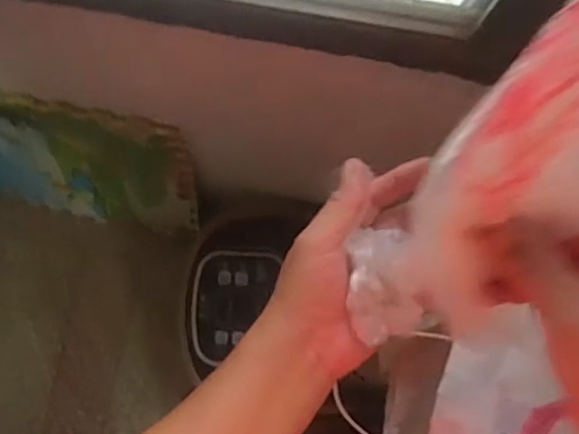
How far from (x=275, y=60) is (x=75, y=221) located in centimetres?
67.4

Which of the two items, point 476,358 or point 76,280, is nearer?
point 476,358

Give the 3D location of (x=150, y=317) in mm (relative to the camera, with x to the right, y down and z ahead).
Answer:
(-302, 217, 1204)

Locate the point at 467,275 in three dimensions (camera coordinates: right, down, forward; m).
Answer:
(0.095, 0.033, 0.327)

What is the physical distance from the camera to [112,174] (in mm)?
1015

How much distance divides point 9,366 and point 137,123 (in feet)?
2.441

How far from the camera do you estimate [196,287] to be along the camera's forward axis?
0.938 m

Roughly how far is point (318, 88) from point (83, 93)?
1.048 ft

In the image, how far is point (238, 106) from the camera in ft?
2.719

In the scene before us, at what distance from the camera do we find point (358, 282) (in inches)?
13.50

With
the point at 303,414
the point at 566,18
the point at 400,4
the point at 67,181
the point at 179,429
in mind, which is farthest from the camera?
the point at 67,181

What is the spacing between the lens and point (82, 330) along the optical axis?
3.954ft

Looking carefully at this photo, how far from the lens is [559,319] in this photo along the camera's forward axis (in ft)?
0.944

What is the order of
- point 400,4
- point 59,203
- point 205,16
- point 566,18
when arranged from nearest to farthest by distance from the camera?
point 566,18 < point 400,4 < point 205,16 < point 59,203

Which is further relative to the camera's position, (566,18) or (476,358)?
(476,358)

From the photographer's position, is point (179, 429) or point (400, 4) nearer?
point (179, 429)

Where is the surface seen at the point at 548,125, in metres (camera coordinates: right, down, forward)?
(0.101, -0.035, 0.248)

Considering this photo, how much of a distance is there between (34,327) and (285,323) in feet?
3.454

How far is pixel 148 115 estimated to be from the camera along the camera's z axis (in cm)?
81.0

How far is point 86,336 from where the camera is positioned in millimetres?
1204

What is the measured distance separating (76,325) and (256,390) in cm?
100.3

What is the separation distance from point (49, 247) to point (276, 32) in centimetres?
93.1

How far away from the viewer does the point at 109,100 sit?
77.8cm
